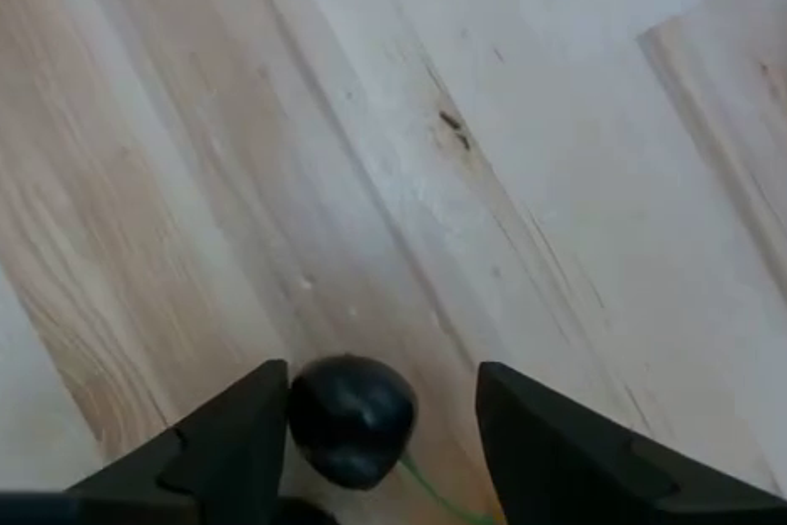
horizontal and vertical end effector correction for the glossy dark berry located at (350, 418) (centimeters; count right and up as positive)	-0.7, 0.0
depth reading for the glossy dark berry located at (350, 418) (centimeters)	9.7
